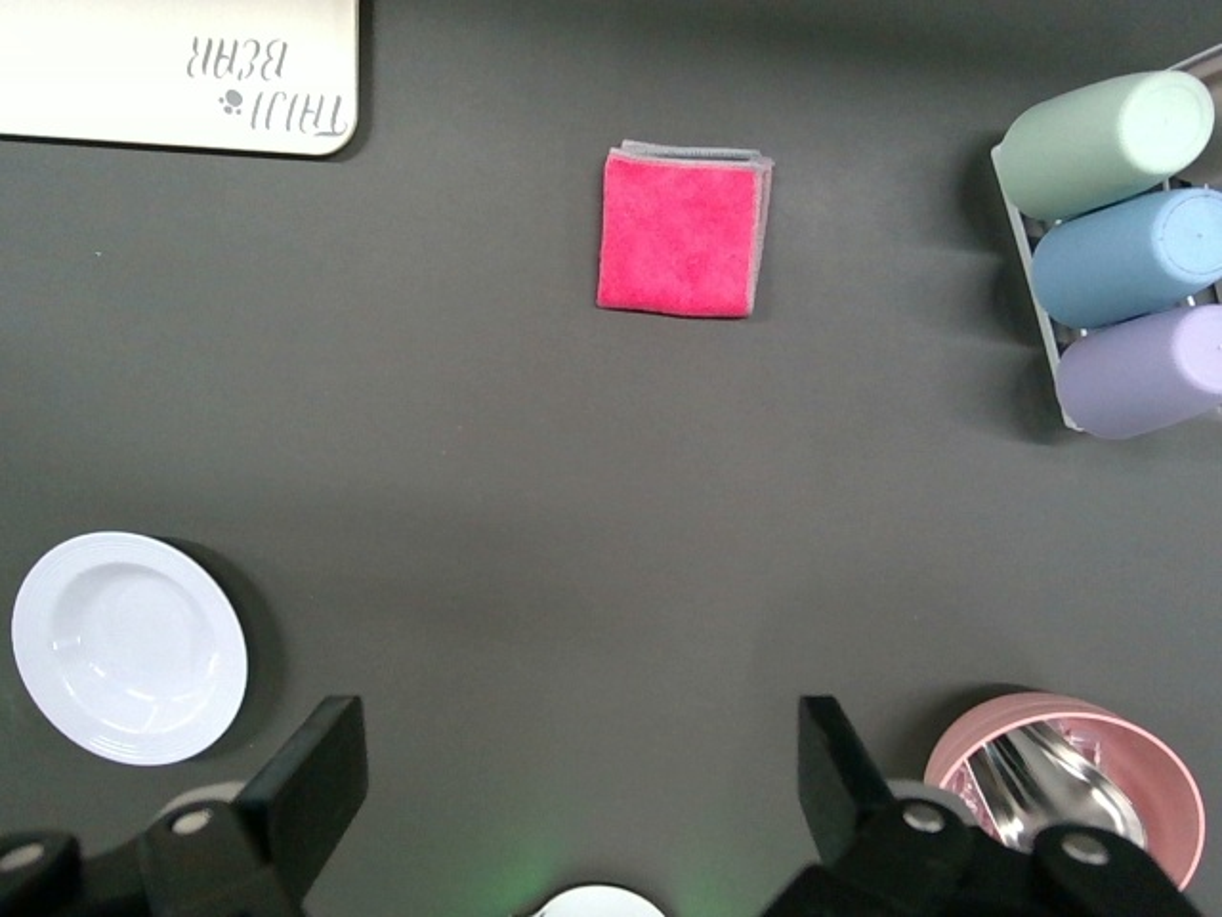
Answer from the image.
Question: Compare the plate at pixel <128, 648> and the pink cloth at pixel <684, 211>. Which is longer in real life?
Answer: plate

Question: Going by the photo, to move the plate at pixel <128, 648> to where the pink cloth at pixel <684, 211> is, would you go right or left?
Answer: right

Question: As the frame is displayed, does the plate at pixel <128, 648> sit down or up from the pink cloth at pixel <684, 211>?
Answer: down

